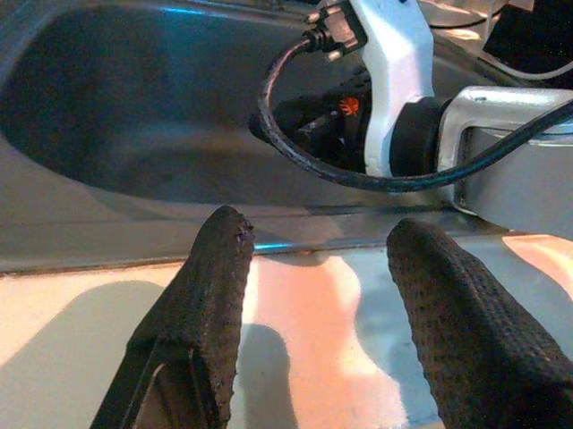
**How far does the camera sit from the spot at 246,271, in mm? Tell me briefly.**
Looks like 93 mm.

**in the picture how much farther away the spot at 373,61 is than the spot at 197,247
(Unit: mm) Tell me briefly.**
87 mm, approximately.

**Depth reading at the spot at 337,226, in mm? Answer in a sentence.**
It's roughly 160 mm from the lens.

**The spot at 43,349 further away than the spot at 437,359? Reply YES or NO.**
YES

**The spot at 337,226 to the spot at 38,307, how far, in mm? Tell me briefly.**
About 113 mm apart.

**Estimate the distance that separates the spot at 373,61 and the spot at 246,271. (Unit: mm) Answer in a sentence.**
They're about 125 mm apart.

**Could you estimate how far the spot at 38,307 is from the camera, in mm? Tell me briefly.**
Approximately 108 mm.

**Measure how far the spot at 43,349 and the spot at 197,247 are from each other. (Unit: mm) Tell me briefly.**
Estimated: 62 mm.

